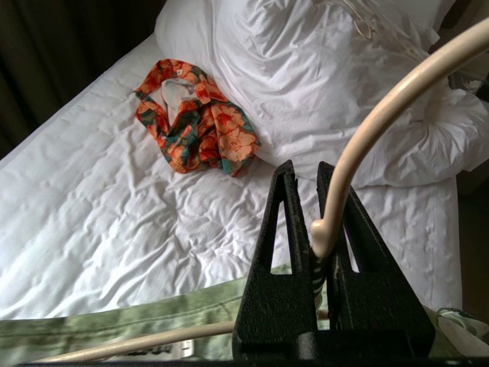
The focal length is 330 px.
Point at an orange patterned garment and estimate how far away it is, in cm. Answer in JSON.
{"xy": [196, 124], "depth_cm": 82.5}
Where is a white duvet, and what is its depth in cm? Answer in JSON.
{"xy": [94, 232], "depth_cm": 71.6}
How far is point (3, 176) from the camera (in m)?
0.754
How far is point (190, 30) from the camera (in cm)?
98.3
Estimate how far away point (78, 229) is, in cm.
71.4
